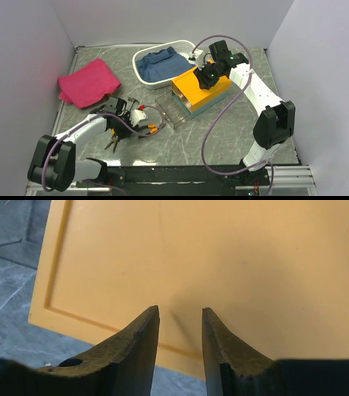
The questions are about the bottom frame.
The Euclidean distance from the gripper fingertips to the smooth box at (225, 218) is 6cm.
